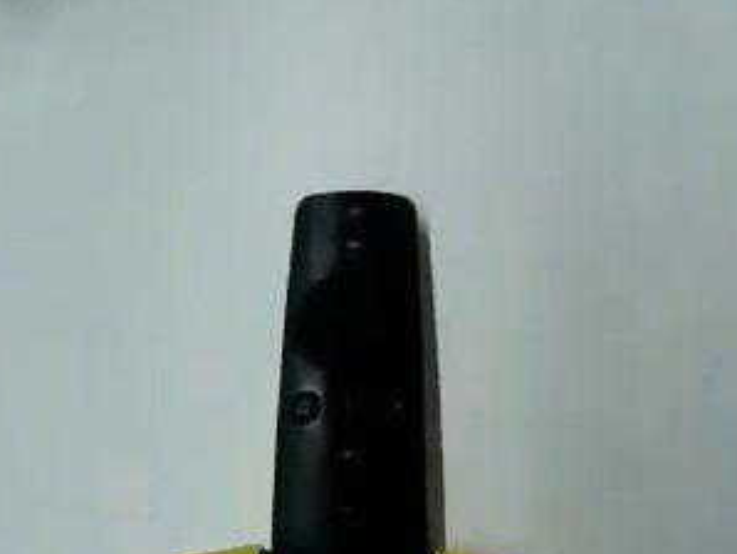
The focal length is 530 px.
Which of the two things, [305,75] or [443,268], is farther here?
[305,75]

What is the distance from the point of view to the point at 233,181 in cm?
19.6

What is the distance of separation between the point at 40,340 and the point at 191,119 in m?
0.12

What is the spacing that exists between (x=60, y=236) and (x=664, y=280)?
238 millimetres

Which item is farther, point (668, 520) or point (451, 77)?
point (451, 77)

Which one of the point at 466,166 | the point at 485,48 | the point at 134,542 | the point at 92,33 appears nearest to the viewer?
the point at 134,542

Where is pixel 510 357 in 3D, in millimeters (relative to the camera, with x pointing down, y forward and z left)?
(23, 148, -42)

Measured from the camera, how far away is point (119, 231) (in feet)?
0.65

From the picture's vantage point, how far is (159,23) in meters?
0.27

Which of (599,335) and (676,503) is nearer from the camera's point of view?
(676,503)

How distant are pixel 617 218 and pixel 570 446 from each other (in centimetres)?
7.7

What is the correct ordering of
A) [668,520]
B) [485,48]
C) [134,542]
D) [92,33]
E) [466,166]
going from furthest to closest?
[92,33] → [485,48] → [466,166] → [134,542] → [668,520]

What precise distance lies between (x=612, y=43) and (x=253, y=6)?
0.18 m

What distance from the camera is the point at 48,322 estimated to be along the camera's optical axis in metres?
0.18

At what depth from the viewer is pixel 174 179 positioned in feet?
0.67

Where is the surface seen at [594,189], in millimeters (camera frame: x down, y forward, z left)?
(-30, 168, -78)

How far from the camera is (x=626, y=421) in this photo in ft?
0.43

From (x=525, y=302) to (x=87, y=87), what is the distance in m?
0.26

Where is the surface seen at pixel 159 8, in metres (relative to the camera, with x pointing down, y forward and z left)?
(-0.168, 0.276, 0.129)

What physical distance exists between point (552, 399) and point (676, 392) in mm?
39

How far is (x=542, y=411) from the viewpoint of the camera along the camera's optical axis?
13.9 cm

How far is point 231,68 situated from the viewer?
0.754 feet

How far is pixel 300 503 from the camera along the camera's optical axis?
110 mm
